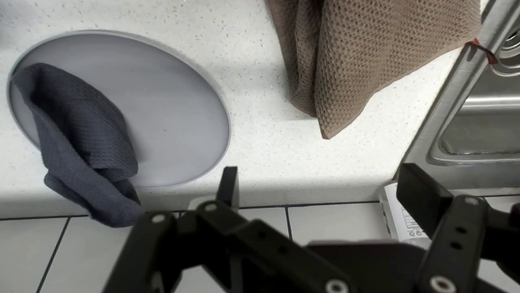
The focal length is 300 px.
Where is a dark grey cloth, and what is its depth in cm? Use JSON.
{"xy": [85, 134], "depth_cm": 34.9}
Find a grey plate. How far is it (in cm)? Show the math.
Position in the image: (174, 109)
Edge pixels: (59, 35), (214, 166)
Size in the image = √((214 − 59)² + (166 − 35)²) = 203 px
Physical size ≈ 24.9 cm
Depth = focal length × physical size ÷ size in the image = 300 × 24.9 ÷ 203 = 36.8 cm
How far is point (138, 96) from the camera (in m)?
0.368
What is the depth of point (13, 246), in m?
0.510
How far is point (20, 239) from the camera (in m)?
0.519
